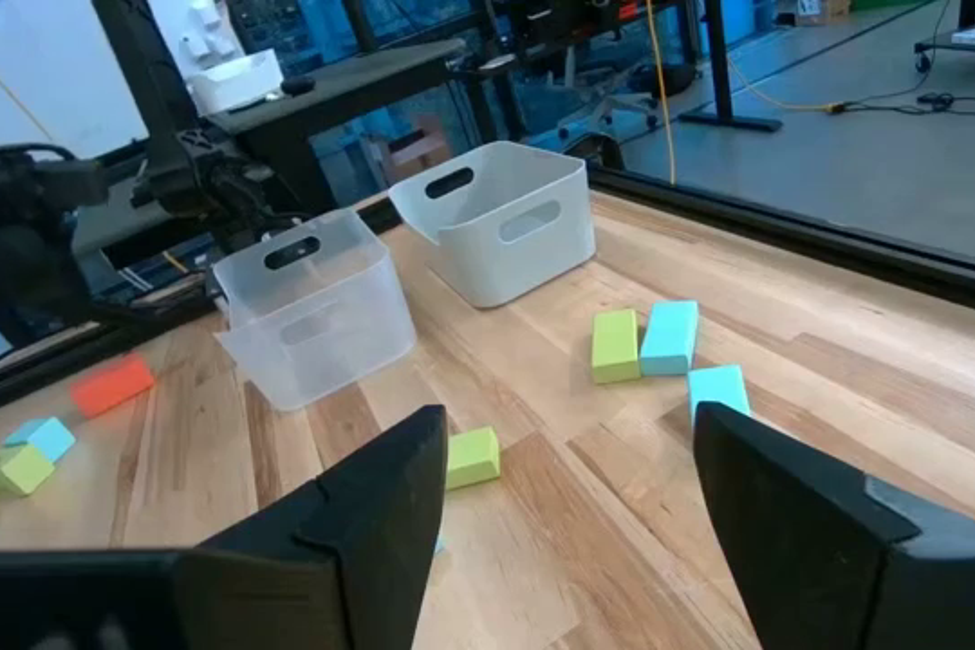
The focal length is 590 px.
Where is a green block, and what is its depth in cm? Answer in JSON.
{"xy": [616, 324], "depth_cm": 40.1}
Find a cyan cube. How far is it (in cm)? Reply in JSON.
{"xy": [44, 434], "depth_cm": 48.8}
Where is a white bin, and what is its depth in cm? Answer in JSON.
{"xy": [513, 251], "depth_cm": 47.8}
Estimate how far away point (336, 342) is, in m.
0.442
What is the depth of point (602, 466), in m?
0.317
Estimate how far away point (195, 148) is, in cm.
61.2
